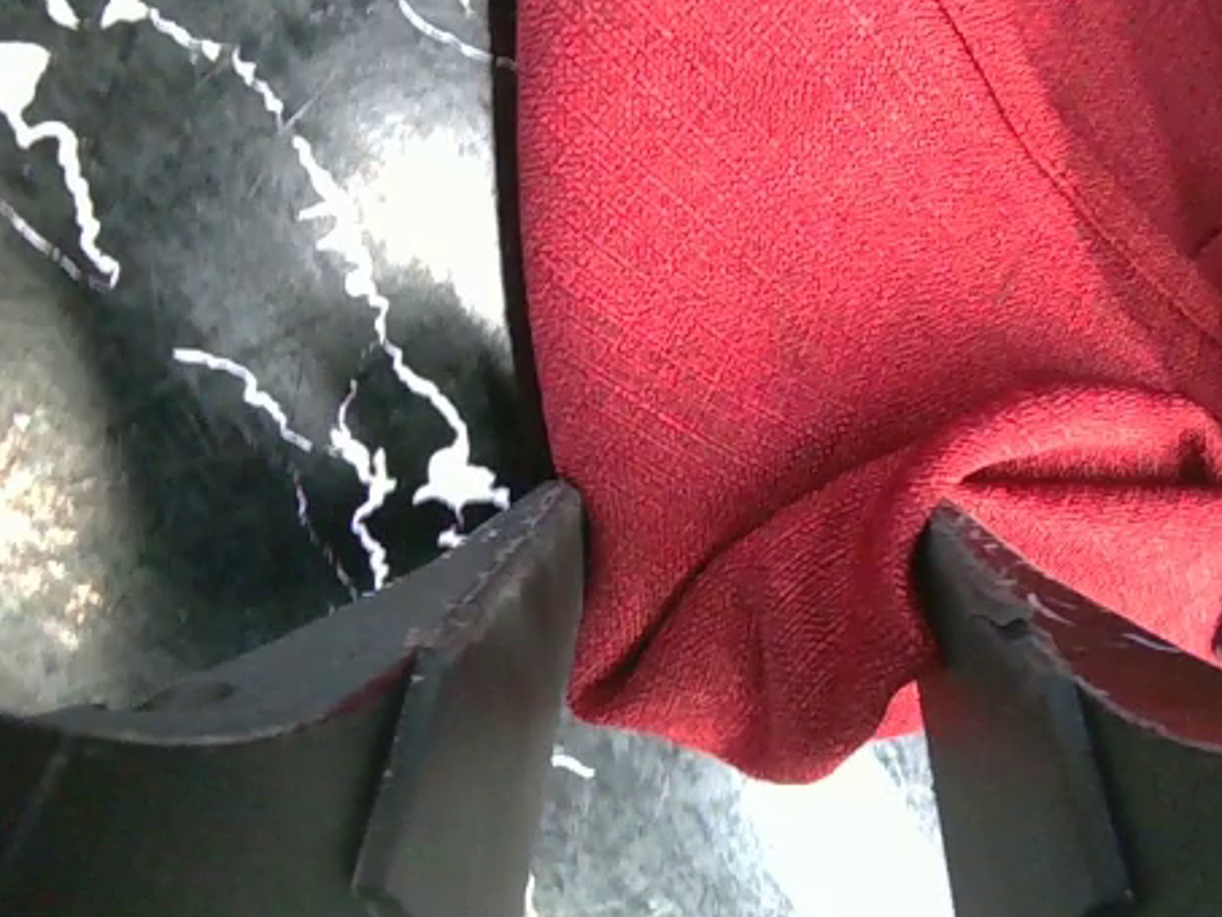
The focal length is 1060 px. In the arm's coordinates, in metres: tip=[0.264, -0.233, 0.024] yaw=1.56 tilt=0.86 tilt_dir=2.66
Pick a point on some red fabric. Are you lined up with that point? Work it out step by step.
Red fabric: at (913, 206)
Going straight down, the gripper lands at: (730, 511)
Error right in the picture ≈ 0.031 m
Error up in the picture ≈ 0.044 m
Picture right, in the arm's axes = (cos(yaw), sin(yaw)) = (cos(1.56), sin(1.56)) = (0.011, 1.000)
Picture up, in the arm's axes = (-sin(yaw), cos(yaw)) = (-1.000, 0.011)
Move = error right · picture right + error up · picture up = 0.031 · (0.011, 1.000) + 0.044 · (-1.000, 0.011) = (-0.044, 0.031) m
New position = tip + move = (0.264, -0.233) + (-0.044, 0.031) = (0.220, -0.202) m
Distance to move = √((-0.044)² + 0.031²) = 0.054 m
Lined up (within 0.02 m)? 0.054 ≥ 0.02, so no
